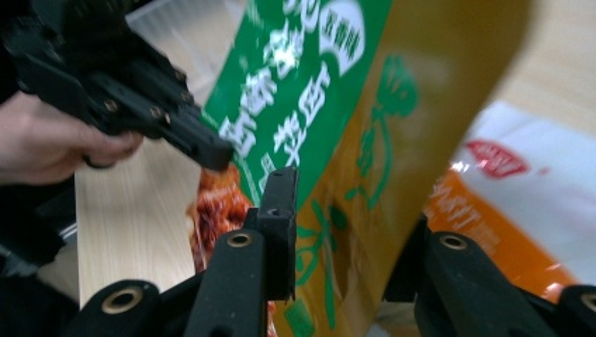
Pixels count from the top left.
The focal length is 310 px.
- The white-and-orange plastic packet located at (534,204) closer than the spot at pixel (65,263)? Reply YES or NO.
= YES
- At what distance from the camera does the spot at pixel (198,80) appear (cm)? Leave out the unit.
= 40.3
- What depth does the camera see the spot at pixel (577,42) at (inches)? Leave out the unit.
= 10.5
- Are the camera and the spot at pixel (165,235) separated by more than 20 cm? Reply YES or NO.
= YES
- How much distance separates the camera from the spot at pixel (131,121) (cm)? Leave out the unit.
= 17.5
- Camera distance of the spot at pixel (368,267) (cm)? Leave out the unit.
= 8.3
